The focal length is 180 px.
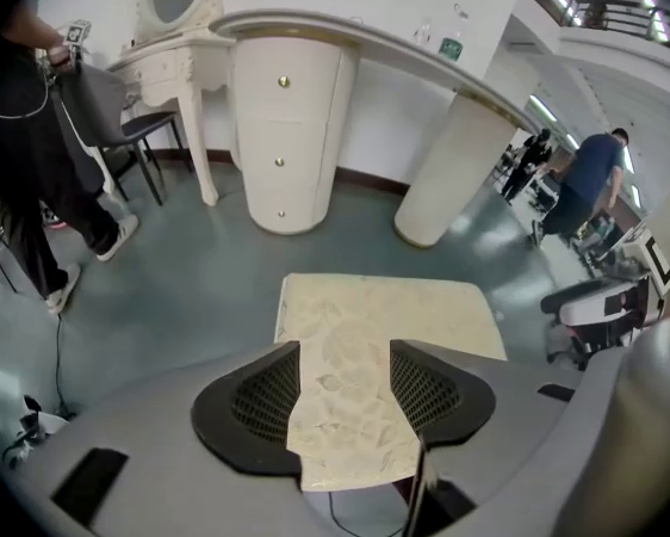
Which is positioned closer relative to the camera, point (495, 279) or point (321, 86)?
point (321, 86)

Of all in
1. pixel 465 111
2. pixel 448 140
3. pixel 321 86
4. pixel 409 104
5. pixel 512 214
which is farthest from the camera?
pixel 512 214

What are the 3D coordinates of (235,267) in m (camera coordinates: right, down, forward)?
(-0.391, 0.002, 0.667)

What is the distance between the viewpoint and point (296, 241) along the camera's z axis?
78.5cm

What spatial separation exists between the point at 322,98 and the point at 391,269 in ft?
2.298

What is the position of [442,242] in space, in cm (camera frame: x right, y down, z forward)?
(64.2, -14.6, 96.6)

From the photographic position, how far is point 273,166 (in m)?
0.493

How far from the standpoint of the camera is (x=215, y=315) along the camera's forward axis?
55.8 centimetres

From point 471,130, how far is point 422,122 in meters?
0.488

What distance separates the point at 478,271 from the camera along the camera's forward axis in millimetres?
894

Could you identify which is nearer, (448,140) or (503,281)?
(448,140)

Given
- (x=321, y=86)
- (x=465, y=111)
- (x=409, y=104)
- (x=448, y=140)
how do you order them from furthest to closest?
(x=409, y=104) > (x=448, y=140) > (x=465, y=111) > (x=321, y=86)

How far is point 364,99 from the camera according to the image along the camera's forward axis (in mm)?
714

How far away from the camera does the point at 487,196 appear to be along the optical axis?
1.589m

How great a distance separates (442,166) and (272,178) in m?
0.652

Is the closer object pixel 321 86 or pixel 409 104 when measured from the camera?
pixel 321 86

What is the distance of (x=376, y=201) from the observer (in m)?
1.069

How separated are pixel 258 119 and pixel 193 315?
2.138ft

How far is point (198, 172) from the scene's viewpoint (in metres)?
0.684

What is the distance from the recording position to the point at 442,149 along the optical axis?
553 millimetres

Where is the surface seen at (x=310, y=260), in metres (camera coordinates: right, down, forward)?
(-0.102, -0.032, 0.750)

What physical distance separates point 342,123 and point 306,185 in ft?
0.837

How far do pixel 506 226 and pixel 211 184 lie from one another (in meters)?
2.329
